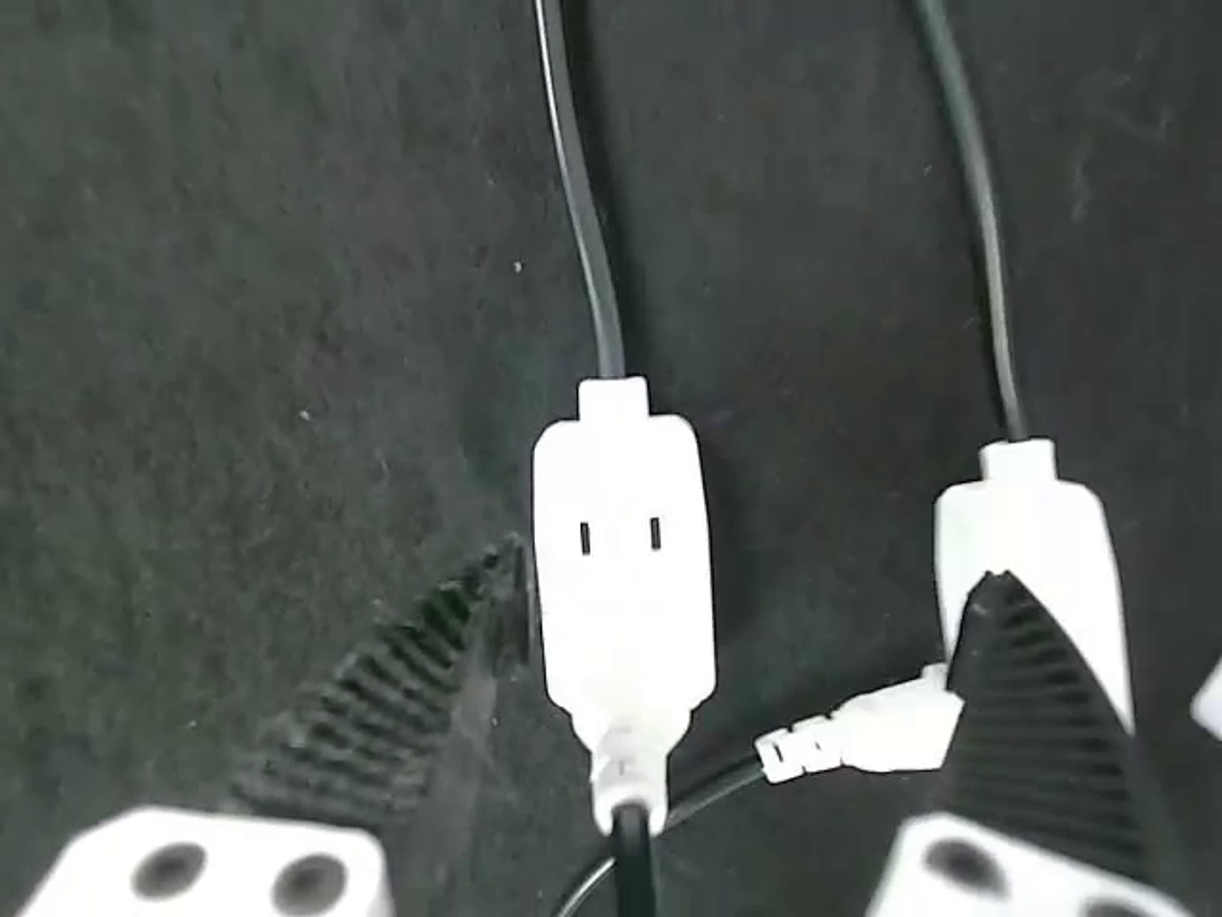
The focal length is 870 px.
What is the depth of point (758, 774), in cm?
17.1
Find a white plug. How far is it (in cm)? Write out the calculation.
Position in the image: (621, 516)
Edge pixels: (541, 612), (711, 600)
Size in the image = √((711 − 541)² + (612 − 600)²) = 170 px
True size ≈ 2.7 cm
Distance = focal length × true size ÷ size in the image = 870 × 2.7 ÷ 170 = 13.8 cm
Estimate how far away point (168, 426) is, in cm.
16.5
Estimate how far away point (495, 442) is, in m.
0.164
